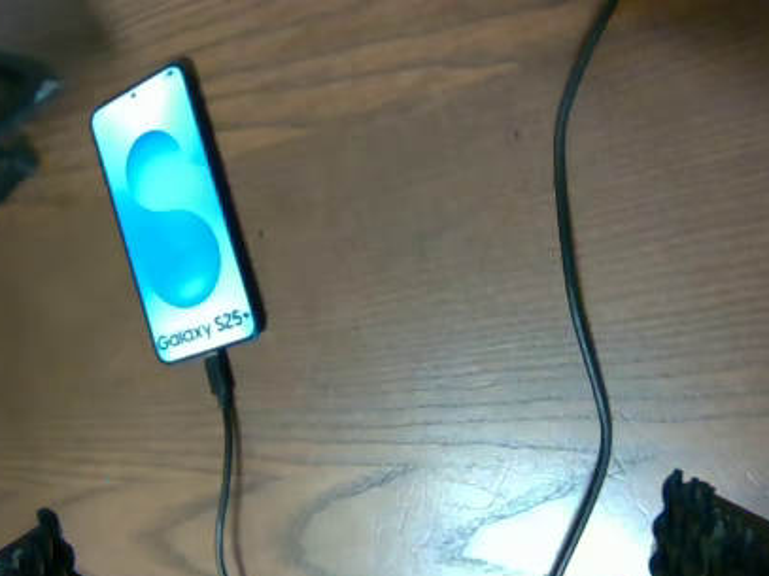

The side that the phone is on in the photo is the left.
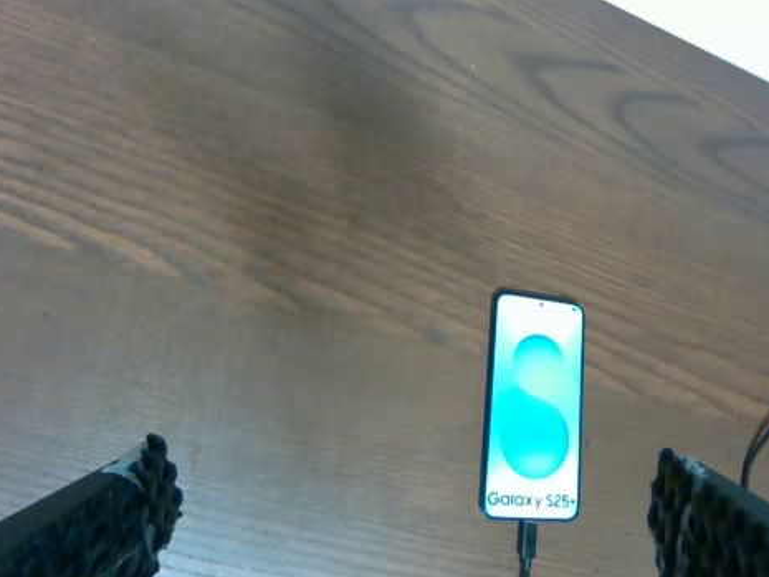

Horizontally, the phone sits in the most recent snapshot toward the right.
